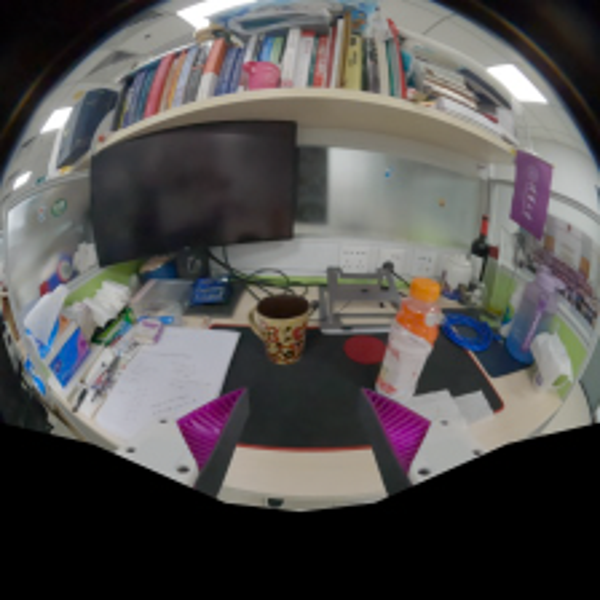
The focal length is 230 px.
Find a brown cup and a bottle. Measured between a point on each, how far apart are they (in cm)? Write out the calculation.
Brown cup: pixel (279, 322), depth ~ 35.4 cm
Bottle: pixel (416, 328), depth ~ 25.3 cm
Offset in the image plane ~ 16.9 cm
Depth offset = 35.4 - 25.3 = 10.1 cm
Straight-line distance = sqrt(offset in the image plane**2 + depth offset**2) = sqrt(16.9**2 + 10.1**2) = 19.7 cm
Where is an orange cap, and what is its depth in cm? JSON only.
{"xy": [421, 287], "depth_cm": 24.8}
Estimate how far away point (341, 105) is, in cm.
33.0
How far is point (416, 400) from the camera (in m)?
0.335
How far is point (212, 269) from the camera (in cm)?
69.0
